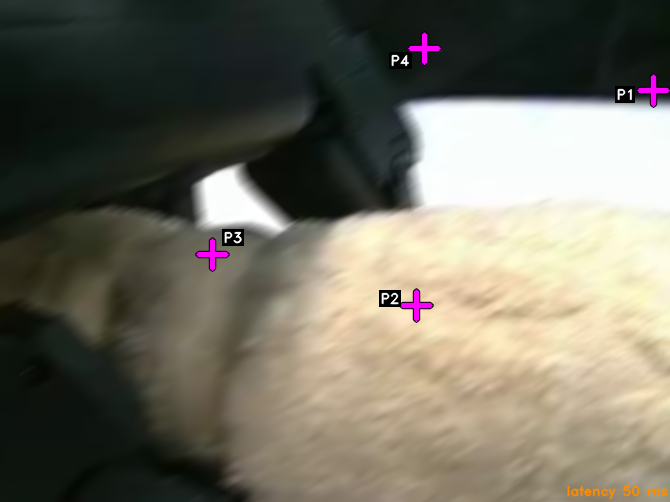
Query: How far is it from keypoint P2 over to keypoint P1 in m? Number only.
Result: 0.764
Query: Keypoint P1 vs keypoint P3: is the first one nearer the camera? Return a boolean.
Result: false
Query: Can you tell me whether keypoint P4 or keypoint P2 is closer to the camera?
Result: keypoint P2
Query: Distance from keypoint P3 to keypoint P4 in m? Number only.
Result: 0.728
